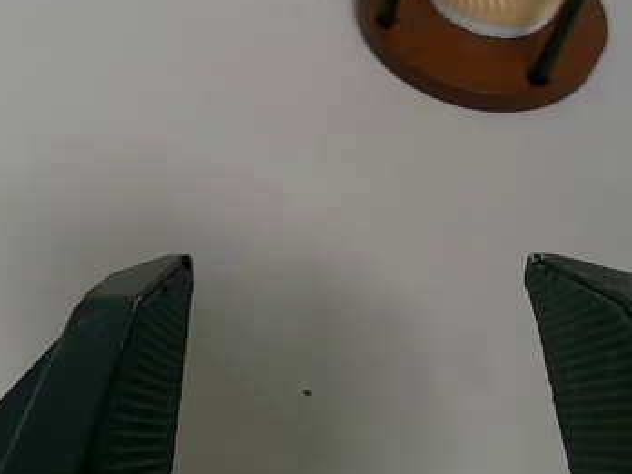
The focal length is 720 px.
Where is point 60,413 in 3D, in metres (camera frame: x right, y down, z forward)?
(-0.023, 0.016, 0.064)

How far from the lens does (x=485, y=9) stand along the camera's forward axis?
0.266m

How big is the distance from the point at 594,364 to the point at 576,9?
202mm

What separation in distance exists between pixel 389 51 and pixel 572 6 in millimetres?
68

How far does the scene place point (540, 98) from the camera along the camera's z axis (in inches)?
10.97

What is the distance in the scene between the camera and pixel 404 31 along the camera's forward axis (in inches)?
11.21

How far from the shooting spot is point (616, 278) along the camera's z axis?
8.4 centimetres

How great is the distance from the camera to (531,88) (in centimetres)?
27.6

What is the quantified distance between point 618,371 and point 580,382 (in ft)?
0.040

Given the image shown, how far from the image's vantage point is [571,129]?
0.280 meters

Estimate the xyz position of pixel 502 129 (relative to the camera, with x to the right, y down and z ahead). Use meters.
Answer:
(0.071, -0.041, 0.278)

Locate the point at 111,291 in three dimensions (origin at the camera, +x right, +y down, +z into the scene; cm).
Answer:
(-2.3, 0.6, 8.1)

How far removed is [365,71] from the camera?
28.6 cm

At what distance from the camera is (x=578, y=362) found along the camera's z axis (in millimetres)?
89

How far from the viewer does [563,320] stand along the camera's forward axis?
9.3cm
